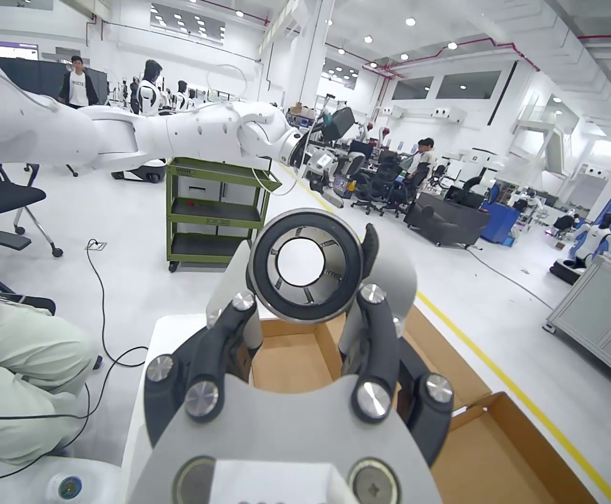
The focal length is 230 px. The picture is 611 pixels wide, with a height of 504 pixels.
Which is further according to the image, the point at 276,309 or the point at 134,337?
the point at 134,337

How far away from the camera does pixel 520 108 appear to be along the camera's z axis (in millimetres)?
4222

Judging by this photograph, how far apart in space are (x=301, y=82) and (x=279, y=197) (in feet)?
8.830

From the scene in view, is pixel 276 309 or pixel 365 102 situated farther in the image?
pixel 365 102

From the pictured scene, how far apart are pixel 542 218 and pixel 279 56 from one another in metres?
7.325

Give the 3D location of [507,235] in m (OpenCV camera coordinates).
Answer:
(3.798, -0.123, 3.958)

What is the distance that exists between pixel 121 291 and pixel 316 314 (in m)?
1.685

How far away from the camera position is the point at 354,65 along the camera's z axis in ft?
19.093

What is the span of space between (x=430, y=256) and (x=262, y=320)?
3.012 m

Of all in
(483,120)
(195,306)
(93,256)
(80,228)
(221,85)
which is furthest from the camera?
(221,85)

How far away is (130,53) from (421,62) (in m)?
7.407

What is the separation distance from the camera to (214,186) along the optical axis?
1.717 m

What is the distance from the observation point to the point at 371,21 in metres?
4.583

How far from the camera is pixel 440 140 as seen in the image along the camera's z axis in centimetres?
557.3

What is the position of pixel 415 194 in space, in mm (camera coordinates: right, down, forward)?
(1989, -822, 3866)

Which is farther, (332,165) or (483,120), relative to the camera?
(483,120)

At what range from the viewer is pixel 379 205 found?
169.19 inches

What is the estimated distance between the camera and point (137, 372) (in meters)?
0.987

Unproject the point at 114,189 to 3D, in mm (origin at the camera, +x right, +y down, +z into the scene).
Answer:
(-2107, -604, 2518)

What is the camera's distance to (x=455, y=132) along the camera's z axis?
17.477 feet

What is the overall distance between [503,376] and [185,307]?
7.107 ft

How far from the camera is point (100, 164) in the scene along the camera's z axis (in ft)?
1.305

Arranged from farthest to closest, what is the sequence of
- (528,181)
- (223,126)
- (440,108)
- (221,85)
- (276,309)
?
(221,85) > (440,108) > (528,181) > (223,126) > (276,309)
